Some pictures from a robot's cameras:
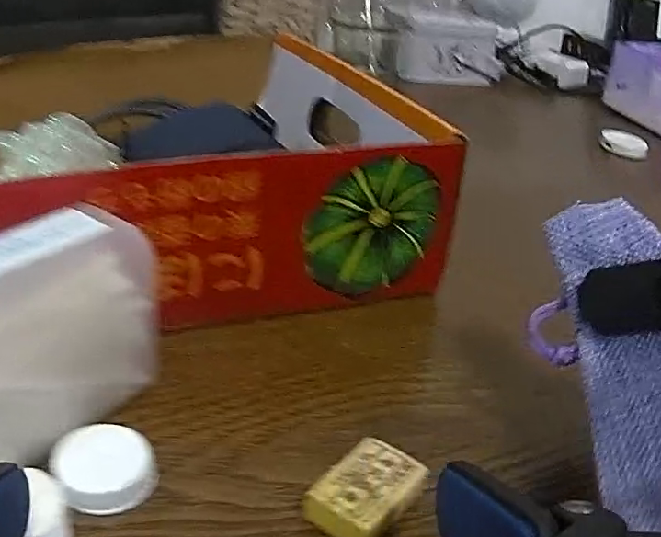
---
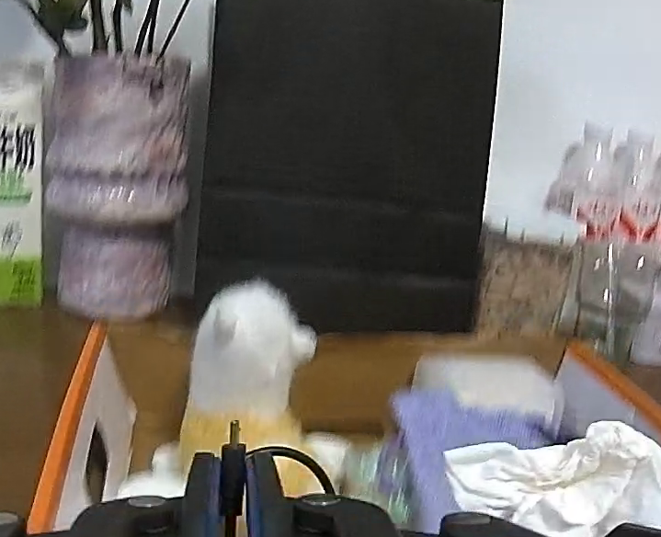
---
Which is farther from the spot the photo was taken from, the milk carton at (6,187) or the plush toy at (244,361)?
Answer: The milk carton, it's more distant.
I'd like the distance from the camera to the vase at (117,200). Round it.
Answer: That's 57 centimeters.
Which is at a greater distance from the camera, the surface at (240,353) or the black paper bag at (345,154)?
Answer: The black paper bag at (345,154), it's more distant.
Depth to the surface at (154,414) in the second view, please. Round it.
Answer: Maybe 43 centimeters.
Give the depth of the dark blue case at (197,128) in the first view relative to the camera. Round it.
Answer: About 34 centimeters.
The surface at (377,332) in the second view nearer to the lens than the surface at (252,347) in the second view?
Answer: No
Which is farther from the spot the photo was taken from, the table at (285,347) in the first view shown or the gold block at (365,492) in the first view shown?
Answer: It would be the table.
